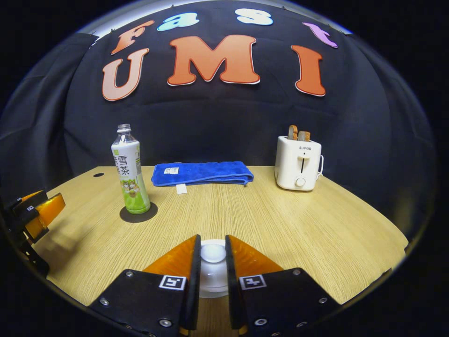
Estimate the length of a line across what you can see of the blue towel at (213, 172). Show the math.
Real span ≈ 35.4 cm
Edge pixels: (153, 174), (250, 172)
Span in the image = sqrt((250 - 153)^2 + (174 - 172)^2) = 97 px
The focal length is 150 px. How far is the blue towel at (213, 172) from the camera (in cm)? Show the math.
Depth = focal length * real span / span in the image = 150 * 35.4 / 97 = 54.7 cm
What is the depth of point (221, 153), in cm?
63.2
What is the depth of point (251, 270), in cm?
7.8
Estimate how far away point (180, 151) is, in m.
0.634
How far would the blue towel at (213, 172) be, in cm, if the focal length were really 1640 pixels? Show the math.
Depth = focal length * real span / span in the image = 1640 * 35.4 / 97 = 598.5 cm
